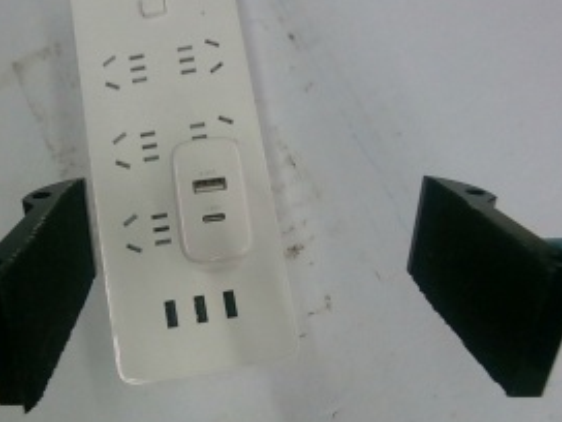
Can you estimate how wide the charger actually is?
1) 2 centimetres
2) 3 centimetres
Answer:
2
How far does the charger extend at its longest?
1) 6 centimetres
2) 27 centimetres
3) 13 centimetres
Answer:
1
